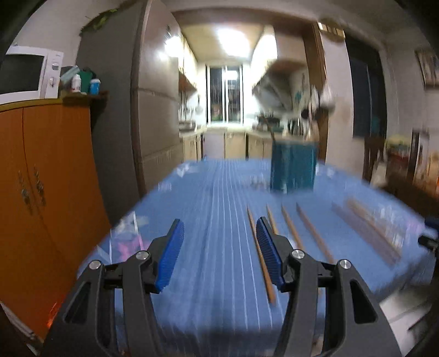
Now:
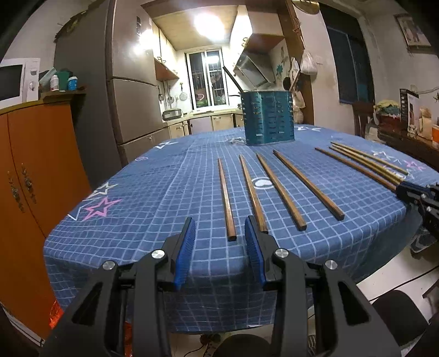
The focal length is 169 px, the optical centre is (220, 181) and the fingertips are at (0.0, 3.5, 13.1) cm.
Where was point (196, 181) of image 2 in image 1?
[232, 237]
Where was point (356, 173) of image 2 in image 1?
[363, 243]
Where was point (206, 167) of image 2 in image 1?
[237, 219]
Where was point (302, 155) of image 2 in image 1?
[321, 213]
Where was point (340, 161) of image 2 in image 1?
[351, 225]
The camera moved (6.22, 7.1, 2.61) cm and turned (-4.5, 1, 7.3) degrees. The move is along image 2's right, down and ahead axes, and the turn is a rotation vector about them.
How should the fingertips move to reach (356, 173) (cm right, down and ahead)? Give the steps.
Match in image 1: (363, 243)
Lens distortion: too large to triangulate
Depth ~ 19.9 cm
Right of the camera ~ 21.0 cm
Down from the camera ~ -1.2 cm
From the fingertips = (right, down, depth) - fingertips = (21.0, -1.2, 19.9) - (0.0, 3.5, 13.1) = (21.0, -4.7, 6.8) cm
Would the fingertips close on that exact spot? no
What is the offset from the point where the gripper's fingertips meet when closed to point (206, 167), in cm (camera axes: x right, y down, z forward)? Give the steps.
Match in image 1: (237, 219)
Lens distortion: small
With the camera's turn undone = (237, 219) rotated by (4.5, -1, -7.3) degrees = (238, 203)
Shift in y = 203 - 167 = 36 px
Pixels from centre = 203 - 181 = 22 px
Depth = (focal length * move down - pixels from centre * move ahead) / shift = (169 * 7.1 - 22 * 2.61) / 36 = (1199.9 - 57.42) / 36 = 1142.48 / 36 = 31.7 cm
Right of the camera = (x - centre x) * depth / focal length = (206 - 220) * 31.7 / 169 = -2.6 cm
Down from the camera = (y - centre y) * depth / focal length = (167 - 181) * 31.7 / 169 = -2.6 cm
From the fingertips = (right, down, depth) - fingertips = (-2.6, -2.6, 31.7) - (0.0, 3.5, 13.1) = (-2.6, -6.1, 18.6) cm
Would the fingertips close on that exact spot? no
